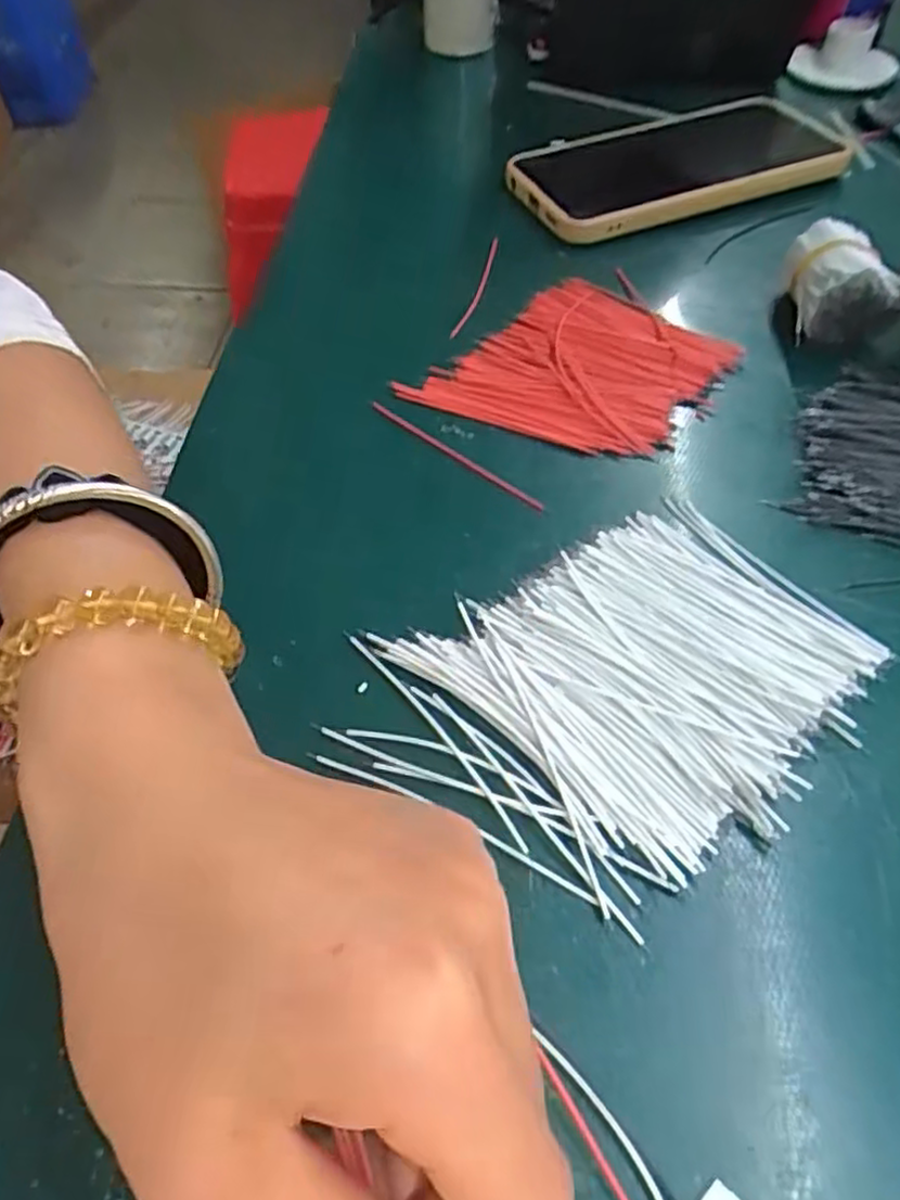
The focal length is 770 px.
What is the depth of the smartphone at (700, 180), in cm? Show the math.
Edge pixels: (521, 205), (830, 127)
Real size across the view ≈ 17.2 cm
Apparent size = √((830 − 521)² + (205 − 127)²) = 319 px
Distance from the camera = focal length × real size / apparent size = 770 × 17.2 / 319 = 41.5 cm
